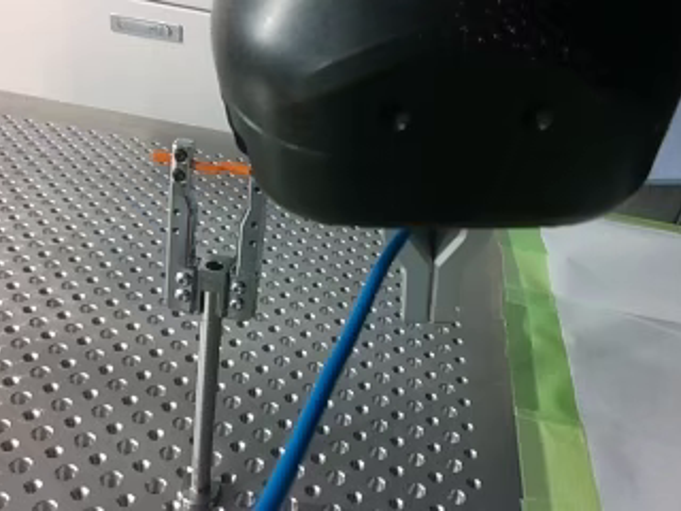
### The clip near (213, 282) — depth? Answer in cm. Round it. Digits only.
23

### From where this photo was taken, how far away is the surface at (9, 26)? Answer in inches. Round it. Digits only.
44

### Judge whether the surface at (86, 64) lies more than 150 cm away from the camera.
Nope.

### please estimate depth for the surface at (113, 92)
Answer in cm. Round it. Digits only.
115

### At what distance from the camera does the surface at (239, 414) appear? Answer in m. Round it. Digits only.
0.34

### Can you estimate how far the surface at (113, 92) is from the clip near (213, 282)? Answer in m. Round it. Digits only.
1.03

